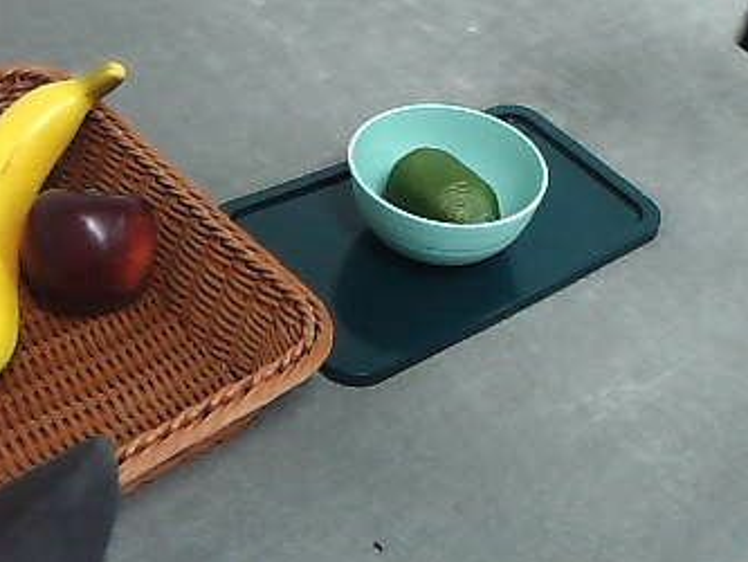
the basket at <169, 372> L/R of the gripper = left
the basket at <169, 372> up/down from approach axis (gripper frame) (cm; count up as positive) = -18.5
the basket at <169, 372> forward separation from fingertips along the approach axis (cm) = 35.2
